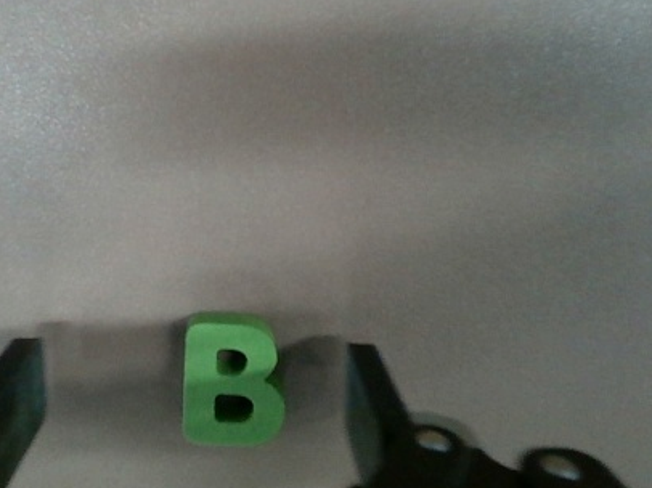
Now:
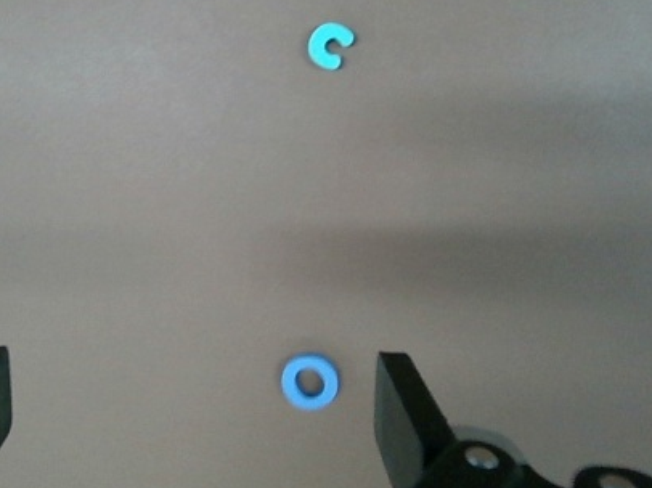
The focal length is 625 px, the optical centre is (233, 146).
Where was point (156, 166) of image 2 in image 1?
out of view
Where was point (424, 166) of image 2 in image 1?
[587, 26]
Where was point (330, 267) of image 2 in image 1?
[408, 301]
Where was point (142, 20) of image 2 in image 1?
out of view
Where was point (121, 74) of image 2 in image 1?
out of view
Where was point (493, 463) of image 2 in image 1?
on the gripper
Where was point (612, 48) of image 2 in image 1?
out of view
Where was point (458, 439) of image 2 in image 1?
on the gripper
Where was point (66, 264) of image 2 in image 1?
out of view
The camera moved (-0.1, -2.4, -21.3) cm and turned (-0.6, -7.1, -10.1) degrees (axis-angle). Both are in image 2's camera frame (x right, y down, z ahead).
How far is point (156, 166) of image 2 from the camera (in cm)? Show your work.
In image 1: out of view, so can't triangulate
Depth by eye ≈ 37.3 cm
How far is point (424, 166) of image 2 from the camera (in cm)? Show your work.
In image 1: (587, 26)
Lens distortion: small
With the camera's turn undone = (587, 26) rotated by (0.6, 7.1, 10.1) degrees = (716, 85)
Shift in x = 716 − 424 = 292 px
Pixels from centre = 716 − 233 = 483 px
Depth = (focal length × move right − pixels from centre × move ahead) / shift = (625 × (-0.1) − 483 × (-21.3)) / 292 = (-62.5 − (-10287.9)) / 292 = 10225.4 / 292 = 35.0 cm
